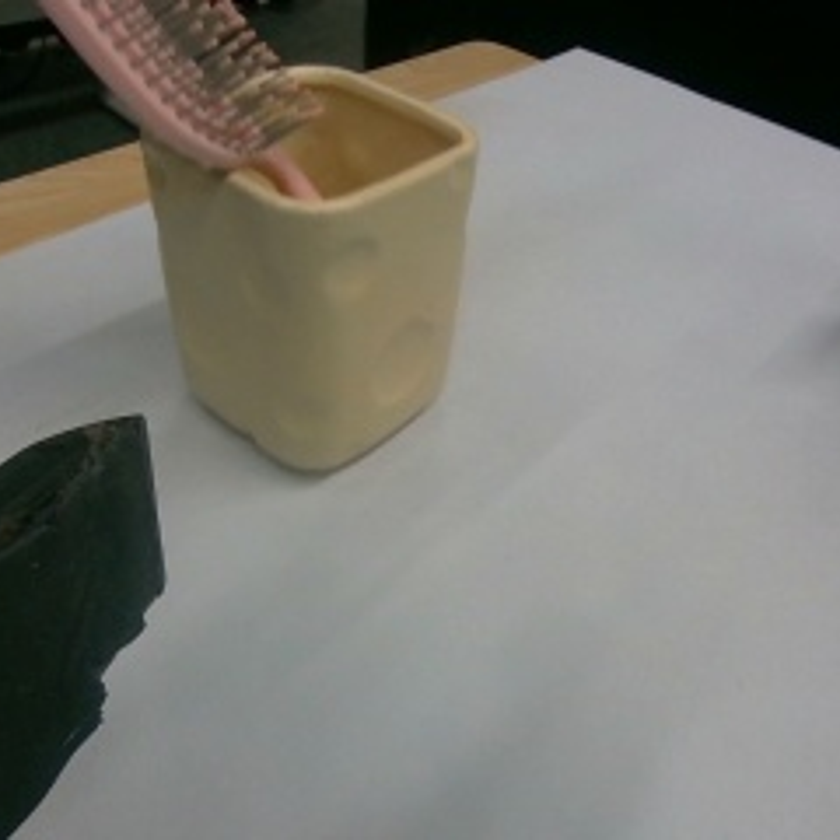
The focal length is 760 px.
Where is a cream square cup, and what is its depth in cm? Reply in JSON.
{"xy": [316, 285], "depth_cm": 21.0}
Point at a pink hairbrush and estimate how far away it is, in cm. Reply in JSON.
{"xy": [180, 61], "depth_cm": 18.3}
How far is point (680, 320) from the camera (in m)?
0.372
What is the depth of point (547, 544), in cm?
26.5
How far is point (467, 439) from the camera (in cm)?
29.8
